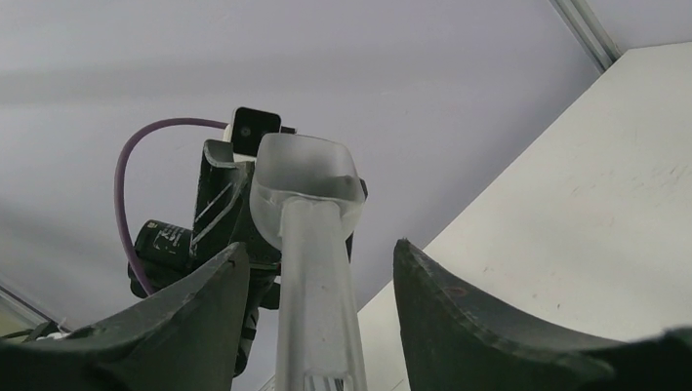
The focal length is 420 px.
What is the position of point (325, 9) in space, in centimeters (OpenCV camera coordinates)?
(-3.4, -29.9, 67.5)

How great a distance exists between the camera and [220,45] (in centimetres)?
65.7

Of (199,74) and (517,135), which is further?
(517,135)

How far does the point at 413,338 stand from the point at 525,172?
2.137 ft

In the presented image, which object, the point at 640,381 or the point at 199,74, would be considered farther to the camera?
the point at 199,74

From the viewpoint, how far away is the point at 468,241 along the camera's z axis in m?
0.673

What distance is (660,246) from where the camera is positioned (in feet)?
1.452

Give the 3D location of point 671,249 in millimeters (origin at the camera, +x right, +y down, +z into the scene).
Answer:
(322, 53, 431)

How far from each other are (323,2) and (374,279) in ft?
1.615

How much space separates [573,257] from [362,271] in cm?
37.5

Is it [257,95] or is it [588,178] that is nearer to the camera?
[588,178]

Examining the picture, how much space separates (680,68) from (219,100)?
67.9cm

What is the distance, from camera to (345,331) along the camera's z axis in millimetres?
129

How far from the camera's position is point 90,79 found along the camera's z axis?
0.633 metres

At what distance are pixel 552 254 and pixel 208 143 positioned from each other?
434 mm

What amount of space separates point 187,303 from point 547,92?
82.6 cm

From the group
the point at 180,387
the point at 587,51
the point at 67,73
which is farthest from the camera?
the point at 587,51

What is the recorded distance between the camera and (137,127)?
66.2 cm

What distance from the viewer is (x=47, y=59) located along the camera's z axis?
61.6cm

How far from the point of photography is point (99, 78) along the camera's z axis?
635 millimetres

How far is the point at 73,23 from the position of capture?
612 millimetres

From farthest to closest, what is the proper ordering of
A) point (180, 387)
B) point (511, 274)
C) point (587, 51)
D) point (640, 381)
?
1. point (587, 51)
2. point (511, 274)
3. point (180, 387)
4. point (640, 381)

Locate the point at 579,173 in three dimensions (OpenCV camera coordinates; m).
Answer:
(0.328, -0.032, 0.609)
